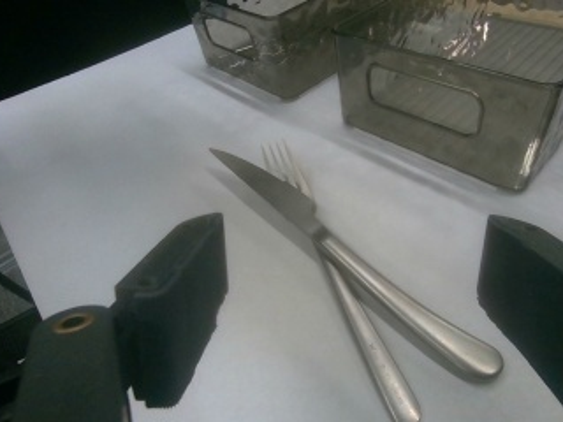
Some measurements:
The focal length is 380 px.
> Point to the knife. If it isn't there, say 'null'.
(333, 247)
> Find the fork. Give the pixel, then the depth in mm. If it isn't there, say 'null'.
(361, 326), 189 mm
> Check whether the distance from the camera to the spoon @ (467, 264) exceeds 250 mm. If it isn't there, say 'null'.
null
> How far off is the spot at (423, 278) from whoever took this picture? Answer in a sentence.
In this image, the depth of the spot at (423, 278) is roughly 203 mm.
